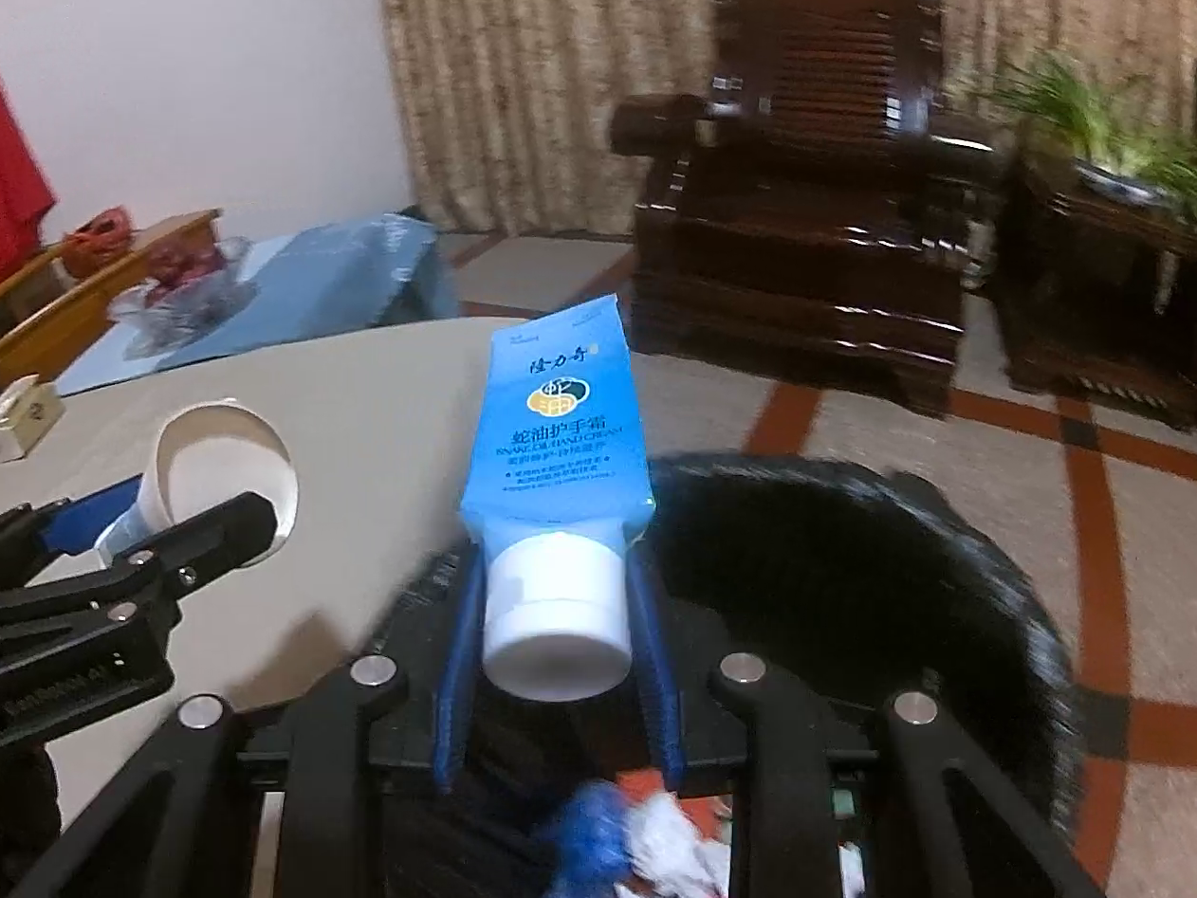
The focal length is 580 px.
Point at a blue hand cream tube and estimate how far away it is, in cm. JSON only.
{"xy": [557, 498], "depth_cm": 12.9}
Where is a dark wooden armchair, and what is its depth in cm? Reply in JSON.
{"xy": [800, 215], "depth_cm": 117.9}
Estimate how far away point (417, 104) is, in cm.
233.6
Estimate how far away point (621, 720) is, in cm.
36.1
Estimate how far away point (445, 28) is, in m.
2.05
